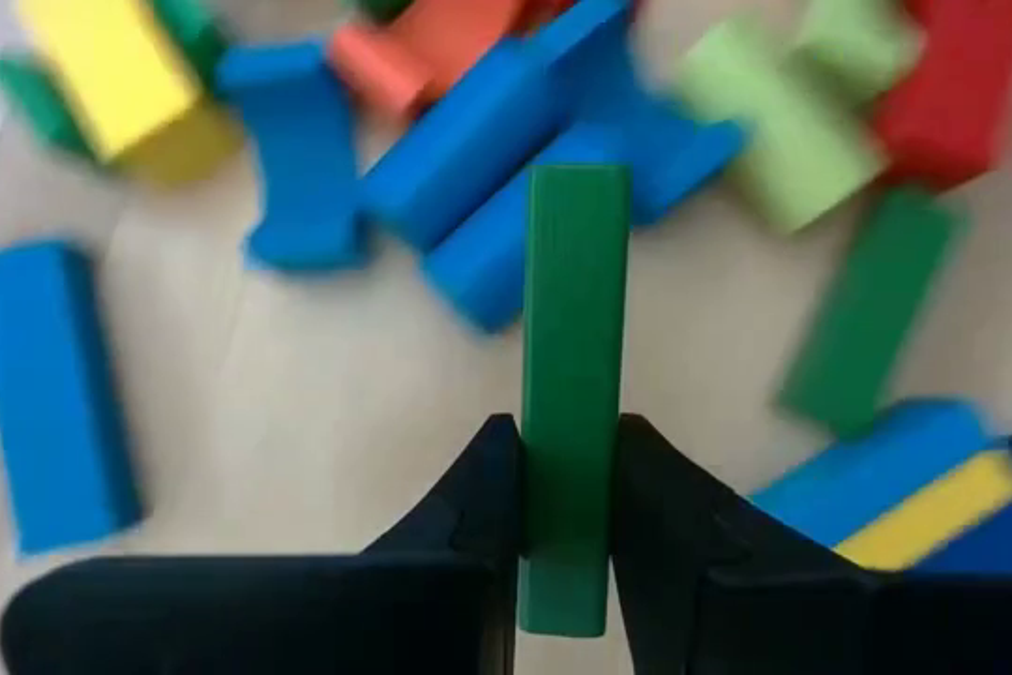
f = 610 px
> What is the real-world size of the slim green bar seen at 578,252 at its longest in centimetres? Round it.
approximately 7 cm
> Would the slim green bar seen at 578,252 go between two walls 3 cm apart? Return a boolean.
true
